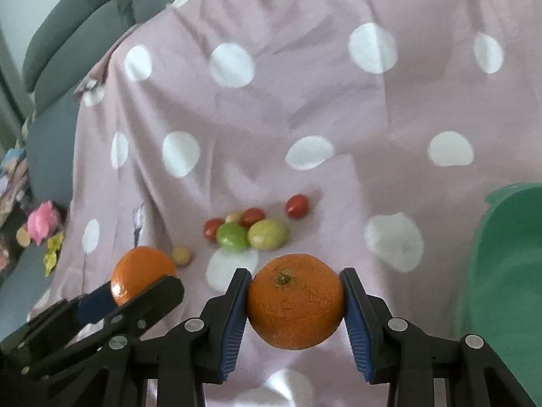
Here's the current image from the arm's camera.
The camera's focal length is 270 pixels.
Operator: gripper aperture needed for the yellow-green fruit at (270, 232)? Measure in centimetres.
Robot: Somewhere near 4.6 centimetres.
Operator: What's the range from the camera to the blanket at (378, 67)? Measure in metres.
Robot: The camera is 0.312 metres from the blanket at (378, 67).
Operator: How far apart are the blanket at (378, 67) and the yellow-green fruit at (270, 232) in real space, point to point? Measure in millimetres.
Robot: Looks like 258 millimetres.
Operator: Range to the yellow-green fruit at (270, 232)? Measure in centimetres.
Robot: It's 28.1 centimetres away.
